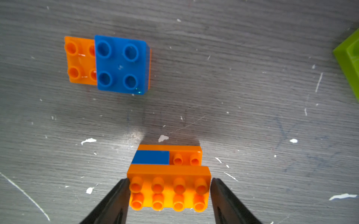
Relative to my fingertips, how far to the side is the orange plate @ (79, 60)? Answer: 7.4 centimeters left
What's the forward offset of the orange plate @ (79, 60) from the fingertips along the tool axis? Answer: approx. 3.9 centimeters
